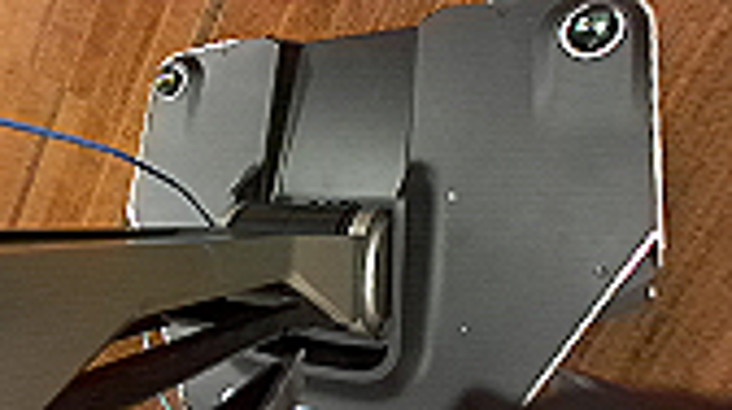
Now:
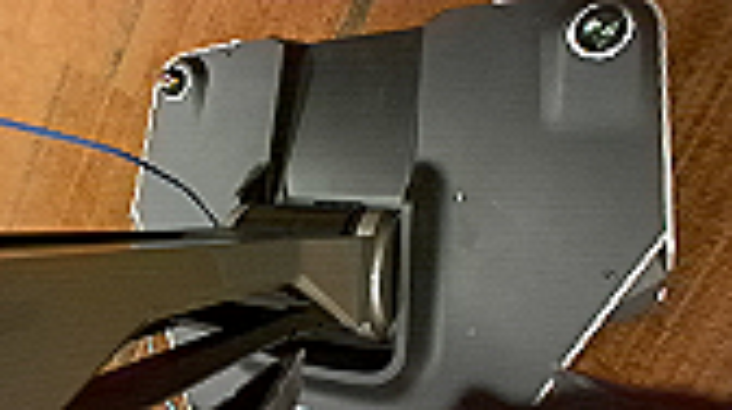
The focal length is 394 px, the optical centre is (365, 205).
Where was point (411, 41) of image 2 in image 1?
[405, 41]
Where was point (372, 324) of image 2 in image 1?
[364, 320]
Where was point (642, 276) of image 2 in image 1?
[634, 271]
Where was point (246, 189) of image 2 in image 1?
[241, 189]
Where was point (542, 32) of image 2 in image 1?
[534, 32]
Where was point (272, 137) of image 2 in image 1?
[268, 136]
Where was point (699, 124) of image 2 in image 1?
[690, 123]
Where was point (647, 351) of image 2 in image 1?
[641, 348]
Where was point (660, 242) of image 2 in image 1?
[651, 237]
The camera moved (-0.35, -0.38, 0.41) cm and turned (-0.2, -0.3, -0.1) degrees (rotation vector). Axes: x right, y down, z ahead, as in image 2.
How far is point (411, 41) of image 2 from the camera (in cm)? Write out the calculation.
Same point in image 1: (405, 41)
Lens distortion: small
With the camera's turn undone = (405, 41) rotated by (0.2, 0.3, 0.1) degrees = (407, 39)
Shift in x = 407 - 411 = -4 px, too small to triangulate
Estimated depth ≈ 47.4 cm
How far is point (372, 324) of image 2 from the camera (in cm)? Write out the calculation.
Same point in image 1: (364, 320)
Lens distortion: small
With the camera's turn undone = (364, 320) rotated by (0.2, 0.3, 0.1) degrees = (366, 319)
Shift in x = 366 - 372 = -6 px, too small to triangulate
Estimated depth ≈ 35.4 cm
